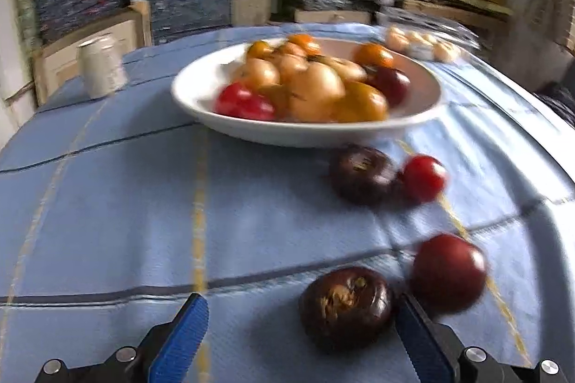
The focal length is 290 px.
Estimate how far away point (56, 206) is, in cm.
16.9
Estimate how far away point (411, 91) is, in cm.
25.4
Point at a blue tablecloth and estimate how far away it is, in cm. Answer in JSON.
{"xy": [124, 202], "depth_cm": 17.2}
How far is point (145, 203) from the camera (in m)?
0.172
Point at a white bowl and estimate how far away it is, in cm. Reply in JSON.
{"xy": [301, 133], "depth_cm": 16.2}
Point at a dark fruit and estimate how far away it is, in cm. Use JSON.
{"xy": [346, 308], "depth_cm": 10.8}
